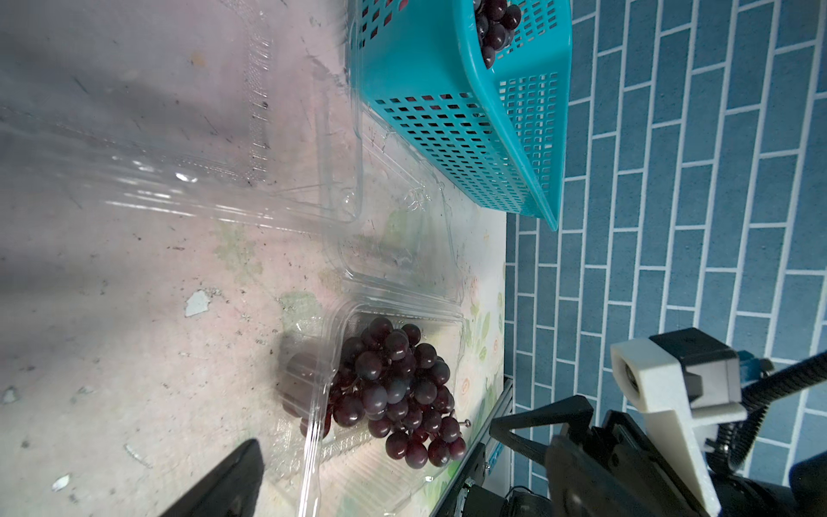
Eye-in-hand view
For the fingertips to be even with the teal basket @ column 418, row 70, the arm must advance 13.5 centimeters.
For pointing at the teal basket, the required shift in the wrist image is up.
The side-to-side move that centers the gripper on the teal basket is 0.8 centimeters to the right.
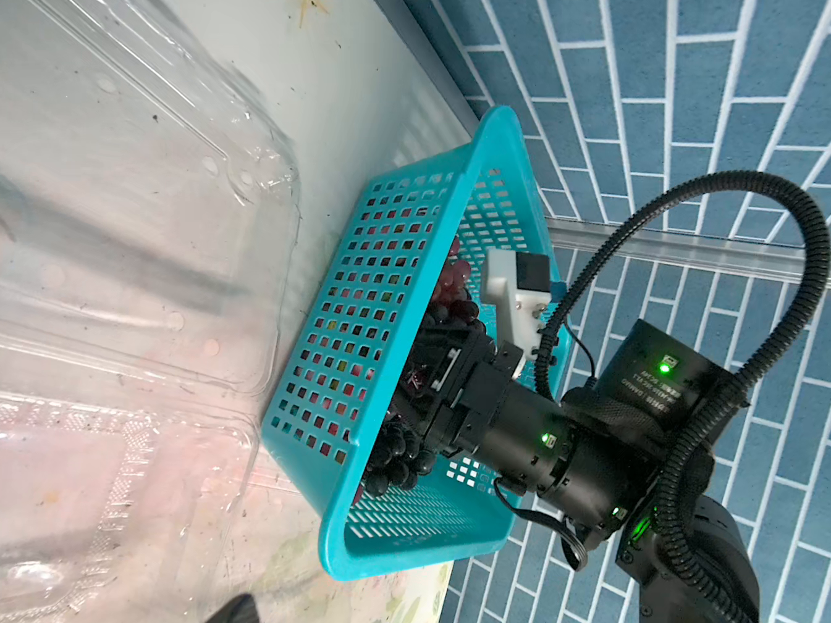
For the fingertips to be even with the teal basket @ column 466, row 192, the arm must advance 17.8 centimeters.
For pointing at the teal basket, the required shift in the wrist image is up.
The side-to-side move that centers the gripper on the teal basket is 0.1 centimeters to the right.
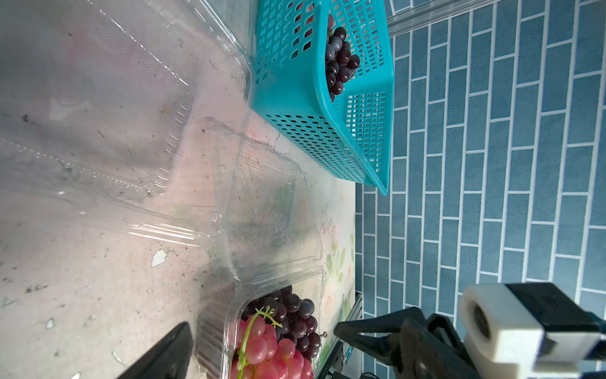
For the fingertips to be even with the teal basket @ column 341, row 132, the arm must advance 13.3 centimeters.
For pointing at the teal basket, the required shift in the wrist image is up.
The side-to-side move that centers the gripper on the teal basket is 4.1 centimeters to the right.
